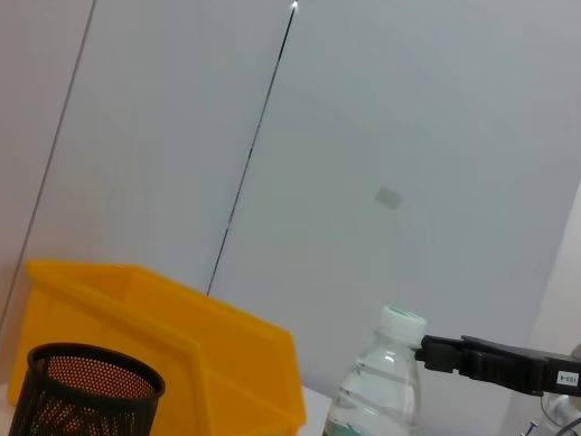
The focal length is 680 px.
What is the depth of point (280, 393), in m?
0.570
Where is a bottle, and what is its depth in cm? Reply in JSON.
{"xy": [374, 410], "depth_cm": 48.6}
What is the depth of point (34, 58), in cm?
53.6
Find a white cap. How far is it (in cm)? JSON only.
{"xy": [401, 325], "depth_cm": 50.4}
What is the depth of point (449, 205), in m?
0.857
